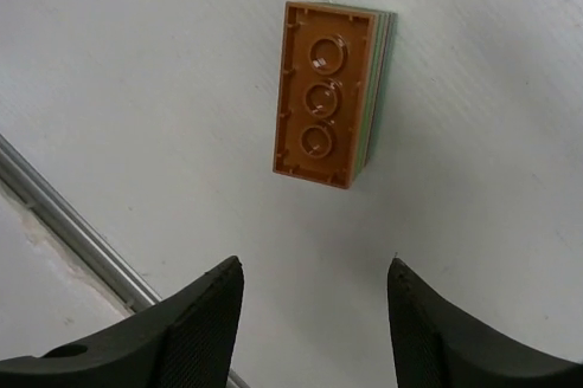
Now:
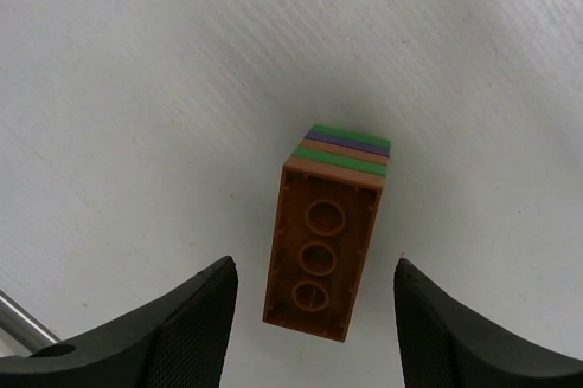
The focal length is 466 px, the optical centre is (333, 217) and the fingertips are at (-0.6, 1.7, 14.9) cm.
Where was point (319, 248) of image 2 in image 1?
[321, 90]
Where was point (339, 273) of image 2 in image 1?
[340, 112]
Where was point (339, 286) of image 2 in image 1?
[341, 128]
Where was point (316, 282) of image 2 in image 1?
[320, 125]
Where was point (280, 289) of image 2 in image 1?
[288, 136]
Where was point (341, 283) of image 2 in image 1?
[343, 124]
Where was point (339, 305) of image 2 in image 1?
[342, 147]
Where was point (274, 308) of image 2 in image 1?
[282, 155]
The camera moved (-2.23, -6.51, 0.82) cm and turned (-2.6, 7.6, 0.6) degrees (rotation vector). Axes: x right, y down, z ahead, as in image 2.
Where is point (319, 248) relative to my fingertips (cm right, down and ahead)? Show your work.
Match in image 1: (321, 90)
Lens distortion: small
Corrected for the turn = (321, 90) rotated by (2.6, -7.6, -0.6) degrees = (256, 66)
Parallax in y = 66 − 248 = -182 px
Pixels from centre = 66 − 217 = -151 px
Depth = (focal length × move down − pixels from centre × move ahead) / parallax = (466 × (-6.51) − (-151) × 0.82) / (-182) = (-3033.66 − (-123.82)) / (-182) = -2909.84 / (-182) = 16.0 cm
Right of the camera = (x − centre x) × depth / focal length = (319 − 333) × 16.0 / 466 = -0.5 cm
Down from the camera = (y − centre y) × depth / focal length = (248 − 217) × 16.0 / 466 = 1.1 cm
Offset = (right, down, depth) − fingertips = (-0.5, 1.1, 16.0) − (-0.6, 1.7, 14.9) = (0.1, -0.6, 1.1) cm
Between the fingers? maybe
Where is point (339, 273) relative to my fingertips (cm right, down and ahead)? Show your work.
Match in image 1: (340, 112)
Lens distortion: small
Corrected for the turn = (340, 112) rotated by (2.6, -7.6, -0.6) degrees = (276, 89)
Parallax in y = 89 − 273 = -184 px
Pixels from centre = 89 − 217 = -128 px
Depth = (focal length × move down − pixels from centre × move ahead) / parallax = (466 × (-6.51) − (-128) × 0.82) / (-184) = (-3033.66 − (-104.96)) / (-184) = -2928.7 / (-184) = 15.9 cm
Right of the camera = (x − centre x) × depth / focal length = (339 − 333) × 15.9 / 466 = 0.2 cm
Down from the camera = (y − centre y) × depth / focal length = (273 − 217) × 15.9 / 466 = 1.9 cm
Offset = (right, down, depth) − fingertips = (0.2, 1.9, 15.9) − (-0.6, 1.7, 14.9) = (0.8, 0.2, 1.0) cm
Between the fingers? yes
